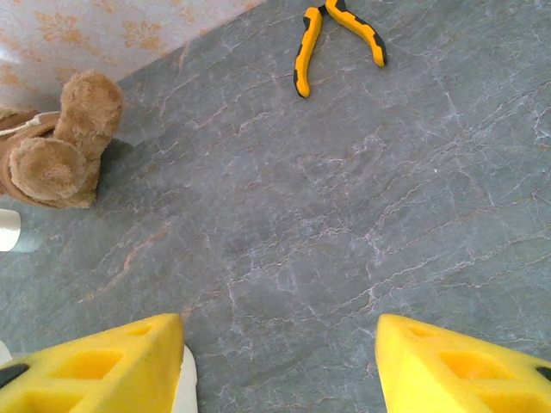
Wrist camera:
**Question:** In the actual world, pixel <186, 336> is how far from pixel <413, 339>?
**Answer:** 317mm

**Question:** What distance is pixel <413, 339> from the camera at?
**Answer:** 74mm

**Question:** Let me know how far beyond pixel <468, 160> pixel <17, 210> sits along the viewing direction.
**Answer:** 303mm

